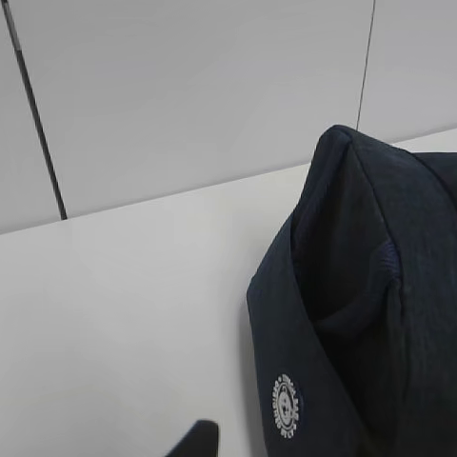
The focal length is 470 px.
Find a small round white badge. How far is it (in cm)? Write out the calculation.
Pixel: (285, 402)
Endpoints: (285, 375), (285, 437)
Size in the image = 437 − 375 = 62 px
Actual size ≈ 3.8 cm
Depth = focal length × actual size ÷ size in the image = 470 × 3.8 ÷ 62 = 28.8 cm
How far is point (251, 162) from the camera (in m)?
0.603
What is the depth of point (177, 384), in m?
0.382
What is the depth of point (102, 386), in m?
0.377
